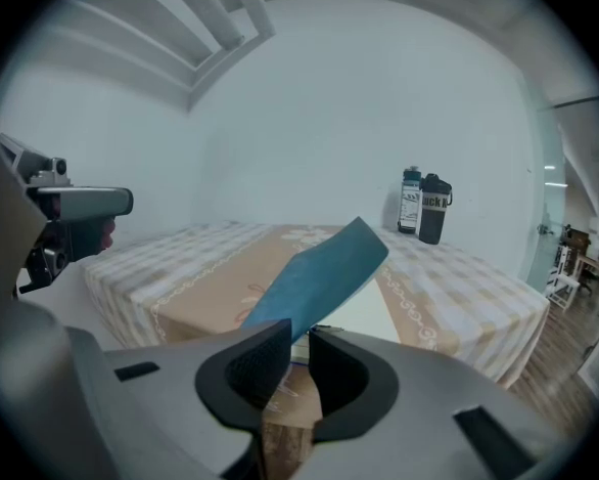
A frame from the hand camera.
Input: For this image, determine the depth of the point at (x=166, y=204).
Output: 24.9 in
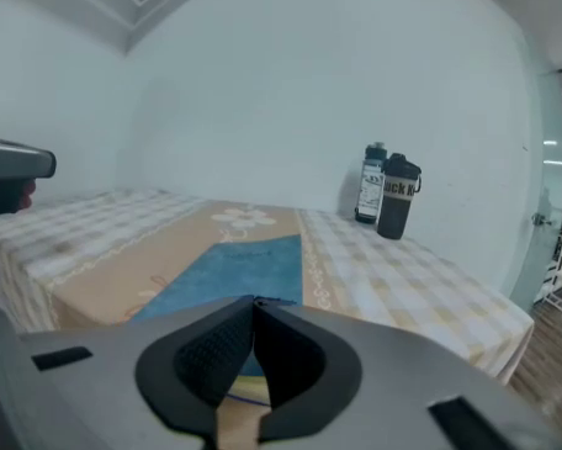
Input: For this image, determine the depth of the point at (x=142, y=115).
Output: 23.5 in
